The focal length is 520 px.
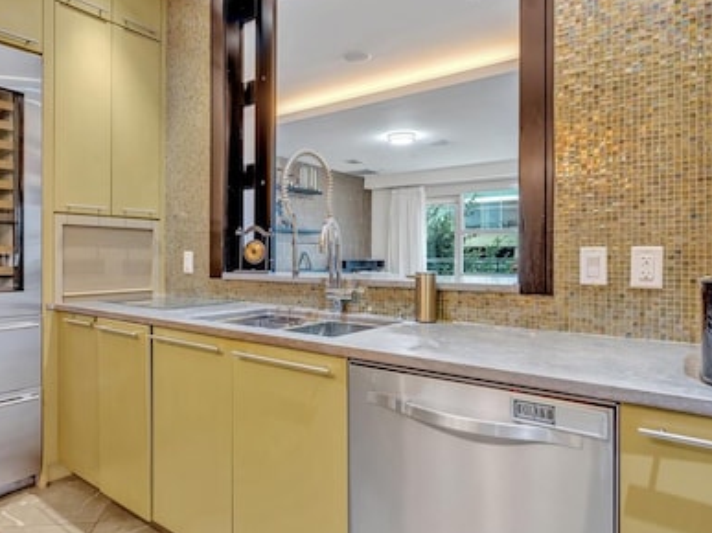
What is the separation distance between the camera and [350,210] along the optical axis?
15.8 feet

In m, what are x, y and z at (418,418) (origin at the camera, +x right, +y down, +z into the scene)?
(0.14, 0.37, 1.30)

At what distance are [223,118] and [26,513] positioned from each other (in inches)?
80.2

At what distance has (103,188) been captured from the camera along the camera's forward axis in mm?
2588

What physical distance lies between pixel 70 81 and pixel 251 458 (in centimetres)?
205

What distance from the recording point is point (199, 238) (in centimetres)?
272

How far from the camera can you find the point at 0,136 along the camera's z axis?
7.28 ft

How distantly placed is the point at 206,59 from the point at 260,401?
76.4 inches

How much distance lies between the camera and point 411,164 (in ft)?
16.3

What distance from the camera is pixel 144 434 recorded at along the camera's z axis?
1964 millimetres

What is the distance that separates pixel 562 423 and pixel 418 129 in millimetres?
3800

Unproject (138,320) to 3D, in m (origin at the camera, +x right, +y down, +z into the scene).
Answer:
(-0.86, 0.21, 1.96)

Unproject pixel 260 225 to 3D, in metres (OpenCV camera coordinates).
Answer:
(-0.51, -0.22, 2.66)

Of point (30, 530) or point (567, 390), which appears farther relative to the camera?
point (30, 530)

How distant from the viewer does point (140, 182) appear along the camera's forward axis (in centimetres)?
276

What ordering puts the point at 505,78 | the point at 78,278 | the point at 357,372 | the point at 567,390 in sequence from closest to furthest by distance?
the point at 567,390 → the point at 357,372 → the point at 78,278 → the point at 505,78

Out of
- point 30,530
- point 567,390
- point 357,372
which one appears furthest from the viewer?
point 30,530

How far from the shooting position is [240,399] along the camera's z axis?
5.38 feet

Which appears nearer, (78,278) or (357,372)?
(357,372)

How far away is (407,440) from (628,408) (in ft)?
1.62

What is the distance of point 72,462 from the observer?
2.34 m

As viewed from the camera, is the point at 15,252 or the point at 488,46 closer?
the point at 15,252

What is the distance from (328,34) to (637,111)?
2.41m
